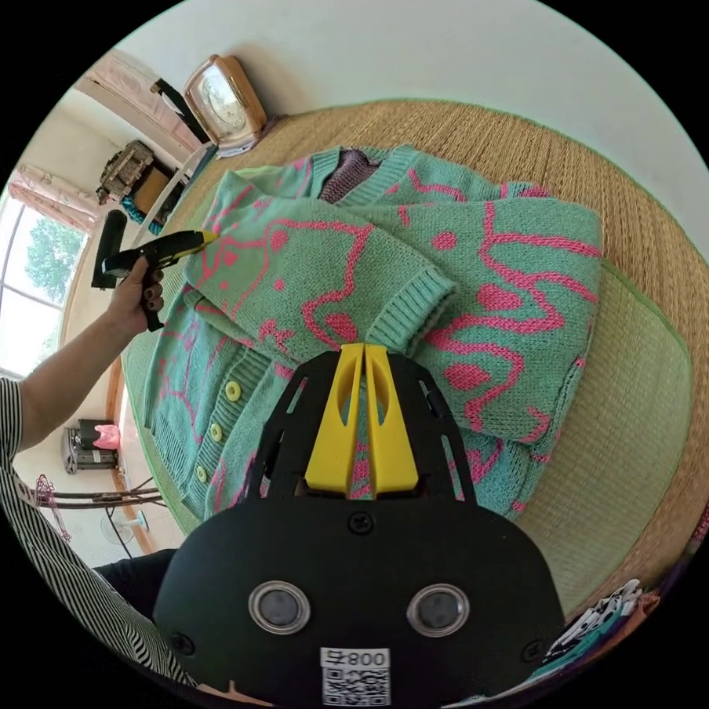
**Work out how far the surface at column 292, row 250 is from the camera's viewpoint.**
Around 19.2 cm.

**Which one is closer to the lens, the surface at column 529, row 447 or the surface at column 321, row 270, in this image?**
The surface at column 529, row 447.

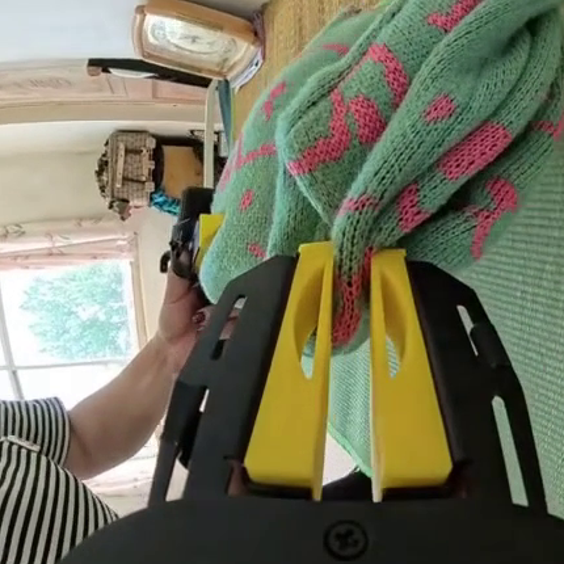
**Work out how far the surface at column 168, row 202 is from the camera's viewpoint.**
Around 238.6 cm.

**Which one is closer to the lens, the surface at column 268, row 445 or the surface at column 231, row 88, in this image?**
The surface at column 268, row 445.

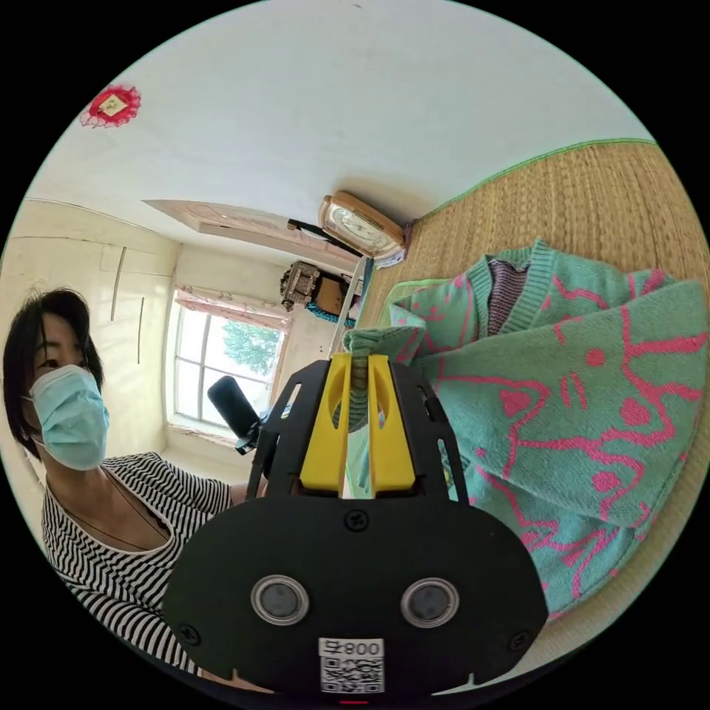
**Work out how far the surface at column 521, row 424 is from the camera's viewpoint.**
Around 17.2 cm.

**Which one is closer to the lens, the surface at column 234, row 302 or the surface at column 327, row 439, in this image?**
The surface at column 327, row 439.

